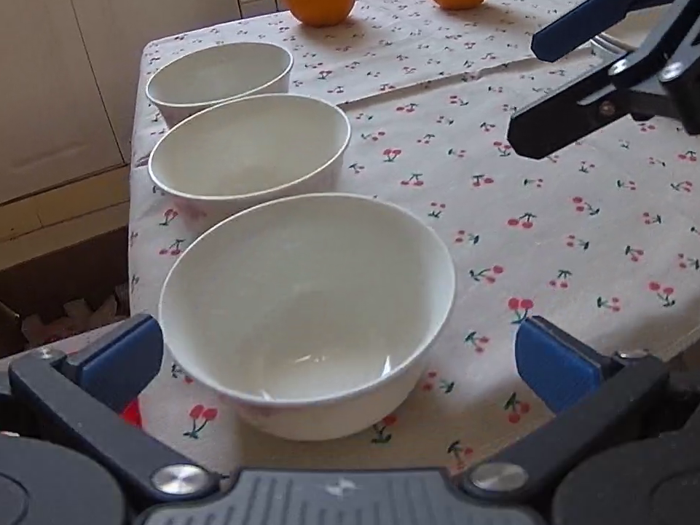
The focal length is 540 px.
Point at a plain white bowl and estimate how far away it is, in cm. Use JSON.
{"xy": [242, 154], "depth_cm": 33.7}
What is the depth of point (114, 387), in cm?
10.9
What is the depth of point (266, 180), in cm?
33.9
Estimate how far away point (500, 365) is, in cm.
21.8
